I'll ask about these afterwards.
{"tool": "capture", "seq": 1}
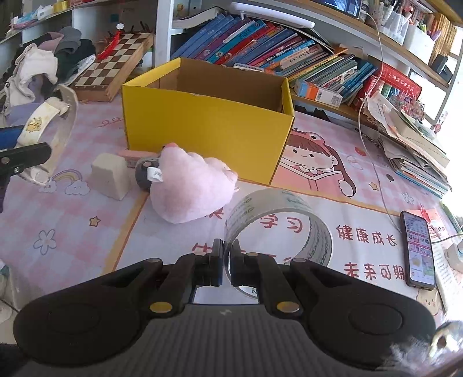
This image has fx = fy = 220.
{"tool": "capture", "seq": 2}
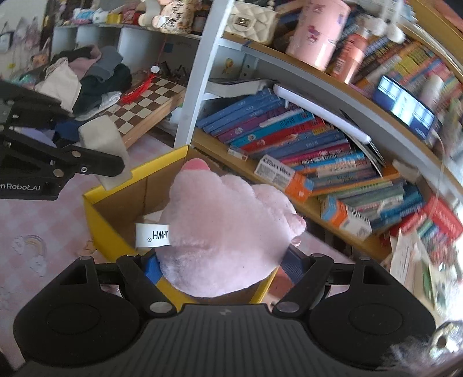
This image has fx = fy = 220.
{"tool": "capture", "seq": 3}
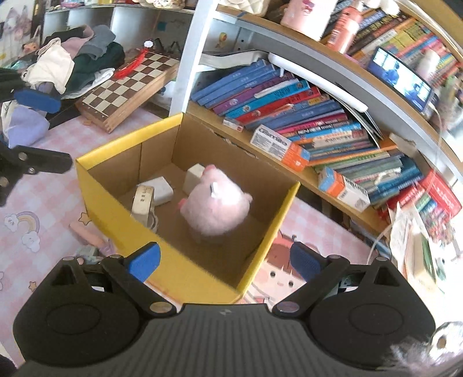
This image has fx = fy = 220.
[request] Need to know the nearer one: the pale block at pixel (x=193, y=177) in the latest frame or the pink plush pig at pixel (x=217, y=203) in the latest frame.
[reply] the pink plush pig
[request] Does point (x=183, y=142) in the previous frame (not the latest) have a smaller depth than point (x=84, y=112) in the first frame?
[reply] no
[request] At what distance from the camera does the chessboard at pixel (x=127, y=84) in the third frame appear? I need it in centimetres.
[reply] 44.9 cm
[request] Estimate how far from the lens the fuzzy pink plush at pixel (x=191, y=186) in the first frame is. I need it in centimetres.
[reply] 20.4 cm
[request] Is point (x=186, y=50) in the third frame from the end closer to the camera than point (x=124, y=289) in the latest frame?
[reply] no
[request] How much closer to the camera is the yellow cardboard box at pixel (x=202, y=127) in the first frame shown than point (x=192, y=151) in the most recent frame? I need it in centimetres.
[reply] 12.0 cm
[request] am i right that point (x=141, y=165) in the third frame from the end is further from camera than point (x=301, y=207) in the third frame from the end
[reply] yes
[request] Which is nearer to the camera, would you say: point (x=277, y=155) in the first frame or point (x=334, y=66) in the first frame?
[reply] point (x=277, y=155) in the first frame
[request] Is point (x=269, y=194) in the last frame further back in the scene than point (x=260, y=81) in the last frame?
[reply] no
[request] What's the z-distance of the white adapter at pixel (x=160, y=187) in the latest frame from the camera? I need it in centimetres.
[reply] 34.7 cm
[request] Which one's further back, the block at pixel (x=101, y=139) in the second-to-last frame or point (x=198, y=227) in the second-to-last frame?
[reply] the block at pixel (x=101, y=139) in the second-to-last frame
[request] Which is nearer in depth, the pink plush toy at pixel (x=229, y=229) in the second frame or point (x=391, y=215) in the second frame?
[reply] the pink plush toy at pixel (x=229, y=229) in the second frame
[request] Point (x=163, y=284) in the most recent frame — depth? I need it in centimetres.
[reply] 24.4 cm
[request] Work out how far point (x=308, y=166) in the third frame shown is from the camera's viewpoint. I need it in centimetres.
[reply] 52.8 cm
